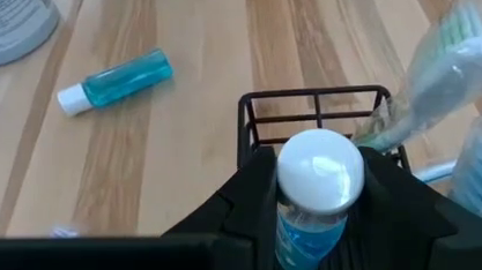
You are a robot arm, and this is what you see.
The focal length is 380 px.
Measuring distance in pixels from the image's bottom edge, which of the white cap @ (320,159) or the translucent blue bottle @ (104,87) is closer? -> The white cap
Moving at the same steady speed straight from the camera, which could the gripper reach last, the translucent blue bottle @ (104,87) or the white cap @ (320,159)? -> The translucent blue bottle
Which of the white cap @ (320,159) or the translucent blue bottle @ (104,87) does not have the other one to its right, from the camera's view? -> The white cap
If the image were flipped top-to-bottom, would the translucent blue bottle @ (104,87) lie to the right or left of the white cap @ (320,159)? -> Left
